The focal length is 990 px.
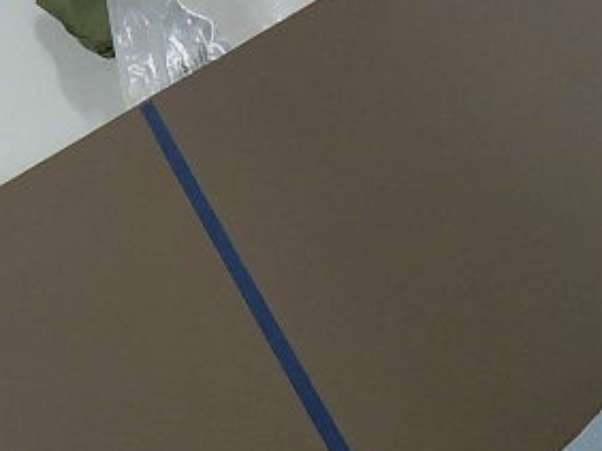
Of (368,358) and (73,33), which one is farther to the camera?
(73,33)

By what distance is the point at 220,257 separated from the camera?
1.967 feet

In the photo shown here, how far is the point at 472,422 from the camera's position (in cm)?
50.9

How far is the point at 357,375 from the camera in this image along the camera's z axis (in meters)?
0.54

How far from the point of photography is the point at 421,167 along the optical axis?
1.952 ft

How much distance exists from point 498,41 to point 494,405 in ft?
0.79

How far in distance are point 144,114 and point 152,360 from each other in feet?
0.60

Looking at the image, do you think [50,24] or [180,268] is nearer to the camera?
[180,268]

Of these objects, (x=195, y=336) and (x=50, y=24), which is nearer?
(x=195, y=336)

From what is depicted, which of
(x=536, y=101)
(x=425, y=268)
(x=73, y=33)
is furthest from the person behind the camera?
(x=73, y=33)

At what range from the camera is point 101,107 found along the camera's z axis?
2.773 feet

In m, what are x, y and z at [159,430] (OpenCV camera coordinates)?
(-0.080, 0.115, 0.553)

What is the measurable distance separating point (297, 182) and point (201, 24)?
0.27 metres

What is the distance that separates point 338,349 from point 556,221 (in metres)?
0.14

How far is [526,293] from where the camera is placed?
0.54 meters

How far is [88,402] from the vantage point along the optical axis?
1.879ft

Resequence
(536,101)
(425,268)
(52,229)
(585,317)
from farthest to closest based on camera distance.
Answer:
1. (52,229)
2. (536,101)
3. (425,268)
4. (585,317)

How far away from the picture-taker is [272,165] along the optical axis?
62.4cm

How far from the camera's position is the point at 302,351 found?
0.55 m

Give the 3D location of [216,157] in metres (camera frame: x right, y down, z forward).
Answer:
(-0.054, -0.043, 0.638)

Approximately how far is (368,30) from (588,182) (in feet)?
0.61

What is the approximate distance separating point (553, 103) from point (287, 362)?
221mm

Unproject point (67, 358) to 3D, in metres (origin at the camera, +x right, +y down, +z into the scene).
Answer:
(-0.139, 0.079, 0.592)
